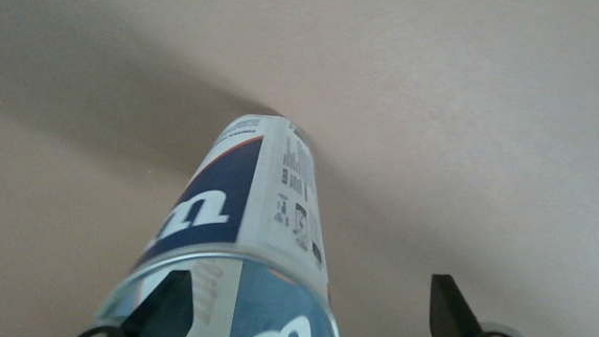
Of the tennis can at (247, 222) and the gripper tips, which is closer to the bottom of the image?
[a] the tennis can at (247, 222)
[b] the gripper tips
[b] the gripper tips
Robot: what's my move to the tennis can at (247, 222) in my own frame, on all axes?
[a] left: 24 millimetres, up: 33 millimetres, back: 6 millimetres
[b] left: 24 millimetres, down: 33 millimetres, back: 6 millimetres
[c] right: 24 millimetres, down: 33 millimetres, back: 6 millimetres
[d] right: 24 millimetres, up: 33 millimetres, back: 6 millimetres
[a] left: 24 millimetres, up: 33 millimetres, back: 6 millimetres
